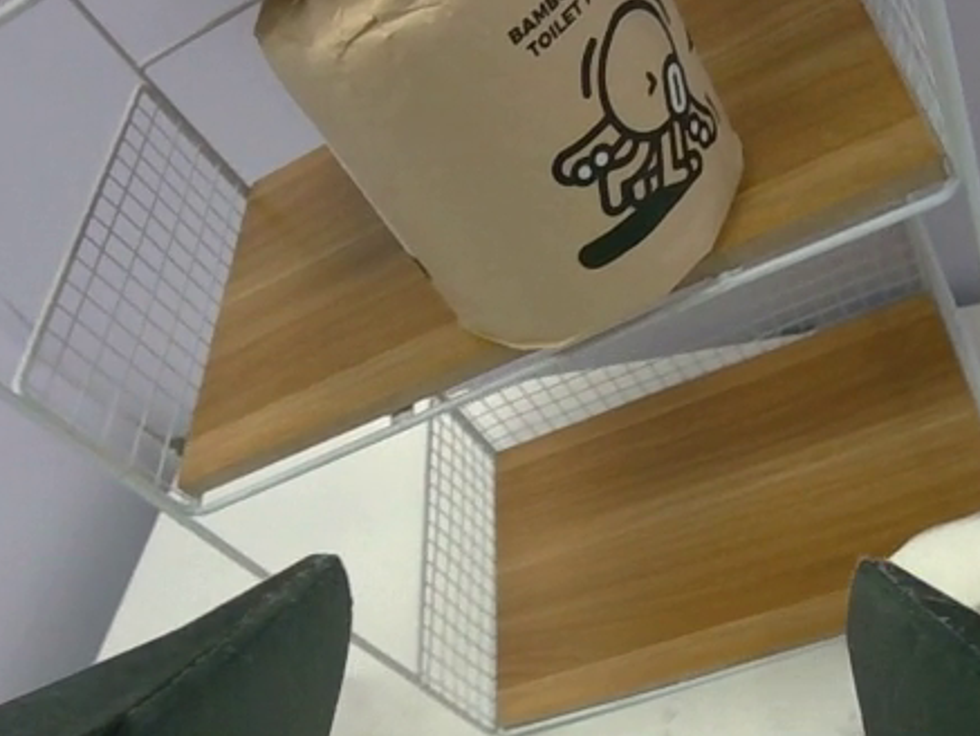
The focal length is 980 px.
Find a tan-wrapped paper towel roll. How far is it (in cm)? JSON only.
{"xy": [481, 48], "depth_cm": 22.3}
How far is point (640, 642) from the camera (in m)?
0.521
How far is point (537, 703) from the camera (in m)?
0.527
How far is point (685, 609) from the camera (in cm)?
52.0
